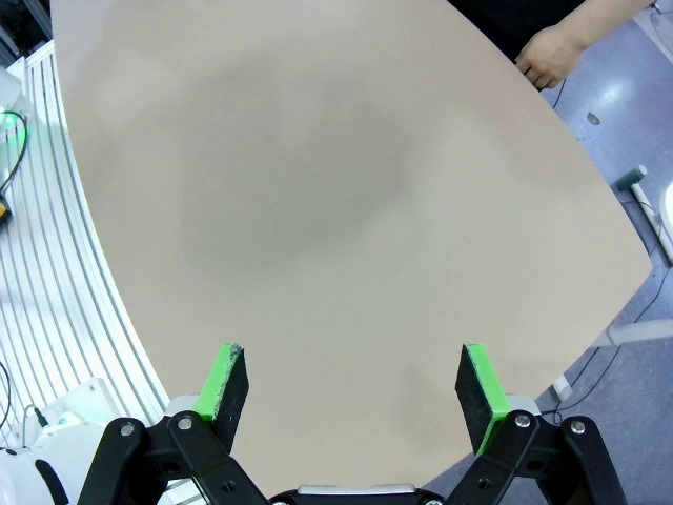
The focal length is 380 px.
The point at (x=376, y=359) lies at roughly 36.3 centimeters from the camera.
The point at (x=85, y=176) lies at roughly 39.6 centimeters from the camera.
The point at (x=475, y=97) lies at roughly 44.6 centimeters from the camera.
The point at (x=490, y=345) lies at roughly 37.2 centimeters from the camera.
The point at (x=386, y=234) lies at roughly 39.4 centimeters from the camera.
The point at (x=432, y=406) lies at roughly 35.4 centimeters from the camera.
